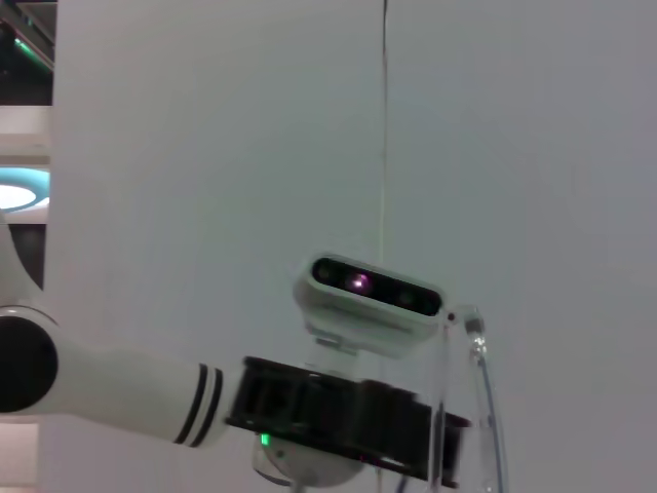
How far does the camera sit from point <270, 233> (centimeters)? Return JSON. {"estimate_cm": 71.7}
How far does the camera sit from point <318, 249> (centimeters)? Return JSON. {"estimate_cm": 71.3}
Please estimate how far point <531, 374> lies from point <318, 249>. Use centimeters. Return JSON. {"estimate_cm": 27.5}
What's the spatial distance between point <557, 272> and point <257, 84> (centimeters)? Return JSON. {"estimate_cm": 40.7}
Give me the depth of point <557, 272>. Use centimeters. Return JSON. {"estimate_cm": 70.3}
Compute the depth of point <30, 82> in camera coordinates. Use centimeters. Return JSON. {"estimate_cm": 393.1}
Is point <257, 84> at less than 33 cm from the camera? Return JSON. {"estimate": false}
